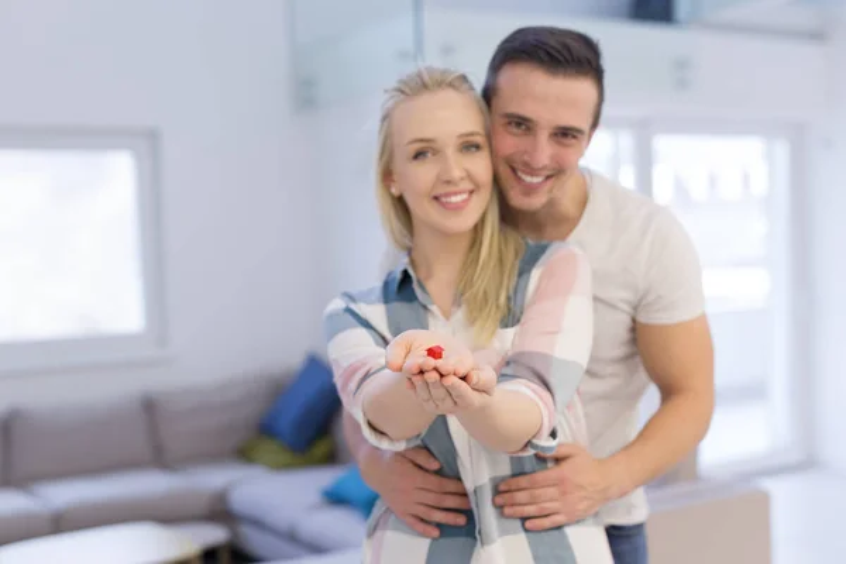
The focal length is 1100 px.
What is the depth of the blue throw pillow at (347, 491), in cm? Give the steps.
Opposite edges: (336, 477), (368, 517)
True span ≈ 20.9 cm
Span in pixels = sqrt((368 - 336)^2 + (517 - 477)^2) = 51 px
Depth = focal length * true span / span in pixels = 1100 * 20.9 / 51 = 450.8 cm
